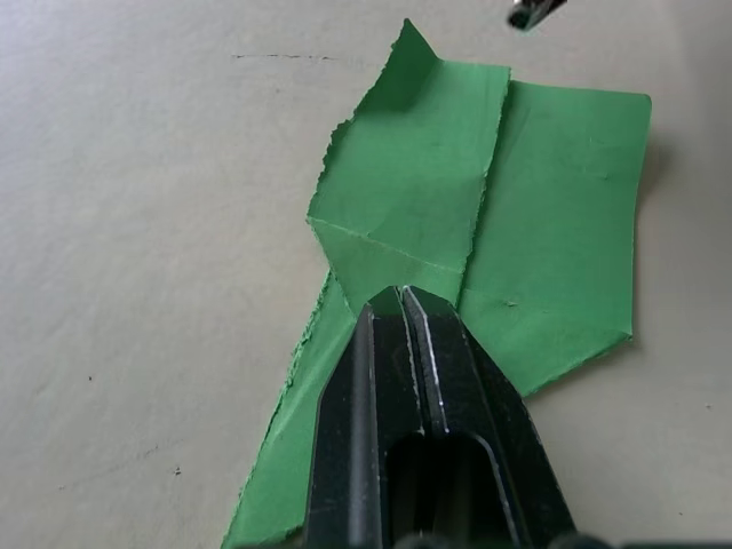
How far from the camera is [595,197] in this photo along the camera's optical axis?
0.401ft

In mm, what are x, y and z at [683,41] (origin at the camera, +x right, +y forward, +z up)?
(103, 144, 75)

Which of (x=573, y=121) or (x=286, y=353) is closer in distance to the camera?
(x=286, y=353)

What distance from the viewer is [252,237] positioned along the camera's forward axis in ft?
0.38

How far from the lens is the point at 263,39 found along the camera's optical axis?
148 mm

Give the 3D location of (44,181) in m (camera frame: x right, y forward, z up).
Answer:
(-0.086, 0.119, 0.024)

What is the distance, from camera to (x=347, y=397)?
6.4 centimetres

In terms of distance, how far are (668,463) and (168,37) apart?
0.18 metres

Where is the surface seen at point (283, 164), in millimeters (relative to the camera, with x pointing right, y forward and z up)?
(-23, 126, 30)

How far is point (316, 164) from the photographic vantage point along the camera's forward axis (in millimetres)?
126

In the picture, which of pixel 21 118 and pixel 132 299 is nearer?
pixel 132 299

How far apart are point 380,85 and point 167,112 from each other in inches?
2.51

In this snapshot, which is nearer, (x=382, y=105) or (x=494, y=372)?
(x=494, y=372)

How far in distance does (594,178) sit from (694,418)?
0.212 feet

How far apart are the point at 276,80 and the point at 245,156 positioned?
31 mm

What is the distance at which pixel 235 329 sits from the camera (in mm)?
104

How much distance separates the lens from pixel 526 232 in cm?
11.5

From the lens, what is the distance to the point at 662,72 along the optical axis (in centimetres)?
14.1

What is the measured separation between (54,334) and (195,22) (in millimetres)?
111

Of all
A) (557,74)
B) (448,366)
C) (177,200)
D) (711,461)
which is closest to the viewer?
(448,366)

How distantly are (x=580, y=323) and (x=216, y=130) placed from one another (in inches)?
4.35

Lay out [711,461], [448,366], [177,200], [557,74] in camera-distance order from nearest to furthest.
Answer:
[448,366]
[711,461]
[177,200]
[557,74]

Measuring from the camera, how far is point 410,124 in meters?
0.13
